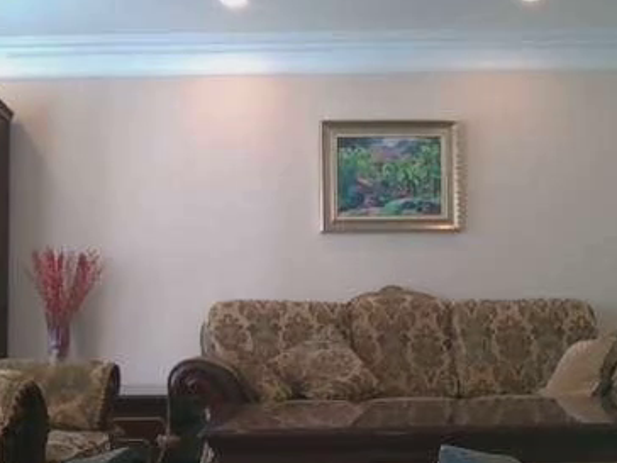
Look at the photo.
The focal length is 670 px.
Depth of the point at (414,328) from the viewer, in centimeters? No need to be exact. 351 centimeters
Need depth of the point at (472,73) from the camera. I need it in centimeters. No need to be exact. 411 centimeters
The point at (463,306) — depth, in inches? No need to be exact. 142 inches
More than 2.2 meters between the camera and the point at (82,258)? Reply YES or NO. YES
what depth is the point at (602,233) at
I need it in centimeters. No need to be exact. 400 centimeters
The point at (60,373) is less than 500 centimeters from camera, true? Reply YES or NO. YES
